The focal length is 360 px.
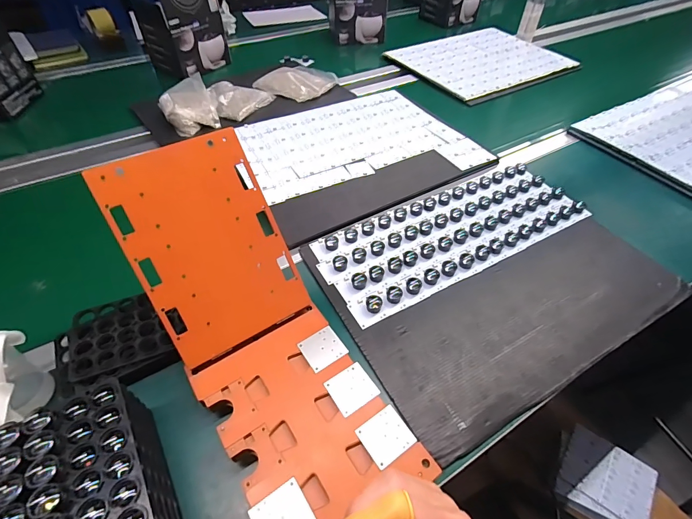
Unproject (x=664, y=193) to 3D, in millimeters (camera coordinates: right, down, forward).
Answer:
(602, -125, 680)

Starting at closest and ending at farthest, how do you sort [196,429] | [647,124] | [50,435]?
[50,435], [196,429], [647,124]

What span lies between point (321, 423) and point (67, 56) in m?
1.263

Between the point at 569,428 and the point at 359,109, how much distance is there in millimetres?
915

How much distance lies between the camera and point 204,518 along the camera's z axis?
0.350 meters

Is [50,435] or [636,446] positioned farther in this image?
[636,446]

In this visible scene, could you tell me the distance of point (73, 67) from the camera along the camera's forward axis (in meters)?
1.004

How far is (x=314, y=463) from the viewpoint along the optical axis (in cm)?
35.3

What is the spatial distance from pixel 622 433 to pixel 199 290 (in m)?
1.229

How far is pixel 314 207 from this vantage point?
643 mm

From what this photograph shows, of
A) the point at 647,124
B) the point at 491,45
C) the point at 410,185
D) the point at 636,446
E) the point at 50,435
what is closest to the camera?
the point at 50,435

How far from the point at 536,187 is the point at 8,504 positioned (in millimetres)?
806

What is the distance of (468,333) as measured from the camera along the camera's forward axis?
48.1 centimetres

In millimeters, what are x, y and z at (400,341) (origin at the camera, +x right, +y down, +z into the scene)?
(72, 108, 474)

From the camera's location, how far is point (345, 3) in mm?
1104

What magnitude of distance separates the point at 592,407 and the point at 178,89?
139.0 cm

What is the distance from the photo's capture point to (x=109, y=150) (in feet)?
2.542

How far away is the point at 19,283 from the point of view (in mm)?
751

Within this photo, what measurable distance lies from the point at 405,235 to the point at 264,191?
26.6 centimetres

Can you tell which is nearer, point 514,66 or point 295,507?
point 295,507

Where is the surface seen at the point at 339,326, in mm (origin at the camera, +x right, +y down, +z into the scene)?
(-9, 90, 486)

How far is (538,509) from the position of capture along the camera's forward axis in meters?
0.796

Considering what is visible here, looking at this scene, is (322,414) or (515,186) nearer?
(322,414)
